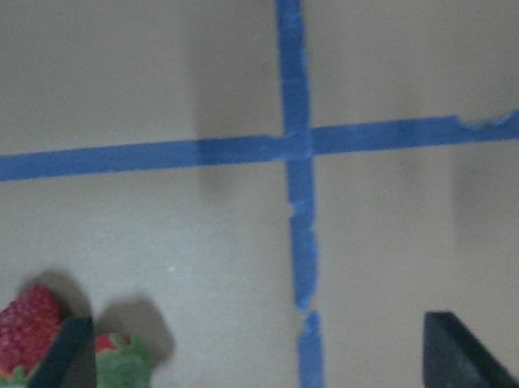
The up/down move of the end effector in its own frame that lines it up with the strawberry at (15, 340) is 1.9 centimetres down.
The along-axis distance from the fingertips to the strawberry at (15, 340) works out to 2.8 centimetres.
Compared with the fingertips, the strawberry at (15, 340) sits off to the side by 8.3 centimetres left.
